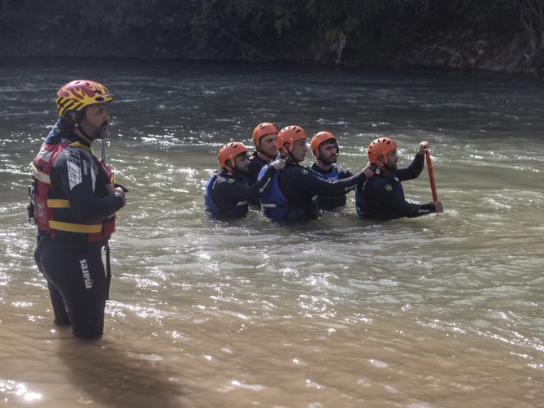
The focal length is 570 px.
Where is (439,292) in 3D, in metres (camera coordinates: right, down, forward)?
(1.49, 0.78, 5.10)

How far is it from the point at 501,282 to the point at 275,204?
3142mm

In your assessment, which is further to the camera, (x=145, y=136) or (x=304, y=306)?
(x=145, y=136)

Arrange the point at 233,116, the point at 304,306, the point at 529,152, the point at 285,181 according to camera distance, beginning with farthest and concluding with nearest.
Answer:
the point at 233,116 → the point at 529,152 → the point at 285,181 → the point at 304,306

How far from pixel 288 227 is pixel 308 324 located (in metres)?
3.01

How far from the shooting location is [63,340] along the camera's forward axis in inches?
156

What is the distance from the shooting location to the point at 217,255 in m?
6.24

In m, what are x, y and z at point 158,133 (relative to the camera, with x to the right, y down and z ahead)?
(-2.93, -1.81, 14.74)

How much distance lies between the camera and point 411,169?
25.9 feet

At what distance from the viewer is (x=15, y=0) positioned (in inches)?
1475

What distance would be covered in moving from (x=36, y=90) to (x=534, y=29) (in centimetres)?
2334

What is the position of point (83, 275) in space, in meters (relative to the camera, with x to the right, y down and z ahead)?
(-1.22, 0.46, 3.70)

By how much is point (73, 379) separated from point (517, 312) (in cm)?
339

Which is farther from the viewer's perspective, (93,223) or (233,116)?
(233,116)

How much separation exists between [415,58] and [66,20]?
2337 cm

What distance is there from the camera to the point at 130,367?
370cm

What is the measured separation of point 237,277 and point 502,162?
7.75 metres

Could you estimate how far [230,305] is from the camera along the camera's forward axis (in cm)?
485

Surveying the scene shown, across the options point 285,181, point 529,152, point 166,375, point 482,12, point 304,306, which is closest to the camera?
point 166,375

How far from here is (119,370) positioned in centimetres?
365

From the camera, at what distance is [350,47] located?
34.2m

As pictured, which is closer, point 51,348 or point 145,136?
point 51,348

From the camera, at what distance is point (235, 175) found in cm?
774
